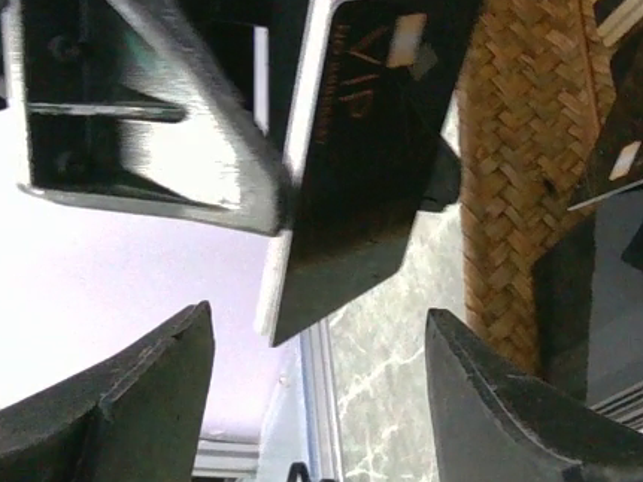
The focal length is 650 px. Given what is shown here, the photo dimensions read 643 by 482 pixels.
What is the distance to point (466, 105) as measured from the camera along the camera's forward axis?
0.731ft

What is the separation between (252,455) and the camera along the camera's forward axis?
82.2 cm

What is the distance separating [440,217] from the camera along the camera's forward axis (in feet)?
1.252

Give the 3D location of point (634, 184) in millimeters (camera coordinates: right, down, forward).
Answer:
(82, -15, 165)

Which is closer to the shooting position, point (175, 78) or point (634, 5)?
point (175, 78)

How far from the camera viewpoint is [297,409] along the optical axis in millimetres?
630

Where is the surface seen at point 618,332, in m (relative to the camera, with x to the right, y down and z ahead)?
(0.076, 0.023, 0.162)

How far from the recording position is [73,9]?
0.170 meters

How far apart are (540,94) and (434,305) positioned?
0.159 meters

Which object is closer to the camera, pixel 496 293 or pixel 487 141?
pixel 496 293

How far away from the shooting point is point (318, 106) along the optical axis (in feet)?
0.408

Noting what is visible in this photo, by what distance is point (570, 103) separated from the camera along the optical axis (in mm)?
244

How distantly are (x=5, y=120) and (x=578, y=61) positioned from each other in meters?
0.415

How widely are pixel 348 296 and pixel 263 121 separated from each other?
0.084 m

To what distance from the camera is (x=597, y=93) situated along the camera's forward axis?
24.4cm

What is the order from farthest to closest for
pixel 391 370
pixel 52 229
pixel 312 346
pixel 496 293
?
pixel 312 346 → pixel 52 229 → pixel 391 370 → pixel 496 293

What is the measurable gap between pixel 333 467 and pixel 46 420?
0.454 meters

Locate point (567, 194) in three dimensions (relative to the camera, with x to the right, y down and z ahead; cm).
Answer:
(8.7, -1.6, 22.6)

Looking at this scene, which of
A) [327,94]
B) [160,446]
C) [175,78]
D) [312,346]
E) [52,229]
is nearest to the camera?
[160,446]

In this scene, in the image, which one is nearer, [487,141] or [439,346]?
[439,346]

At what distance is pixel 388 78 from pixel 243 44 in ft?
0.332

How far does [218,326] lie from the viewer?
674 millimetres

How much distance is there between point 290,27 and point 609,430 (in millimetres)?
166
